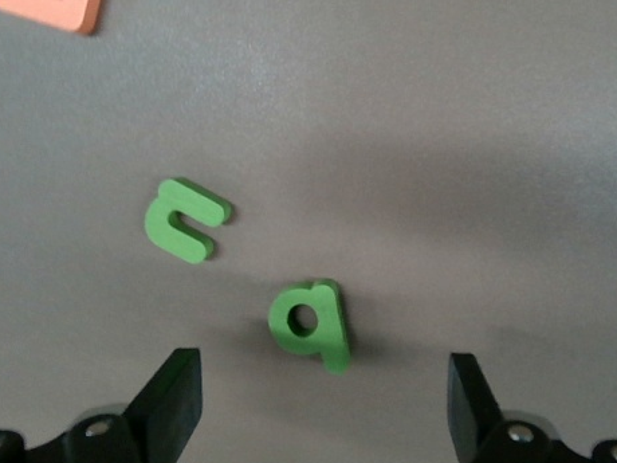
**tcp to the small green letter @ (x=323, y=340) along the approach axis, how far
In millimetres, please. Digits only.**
15

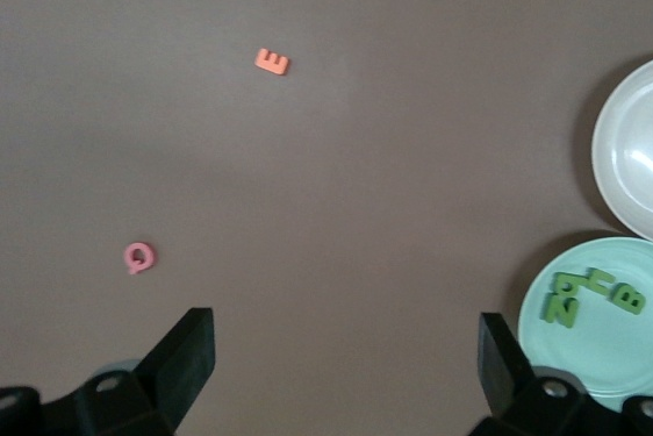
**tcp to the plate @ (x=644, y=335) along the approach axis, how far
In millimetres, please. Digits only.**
300

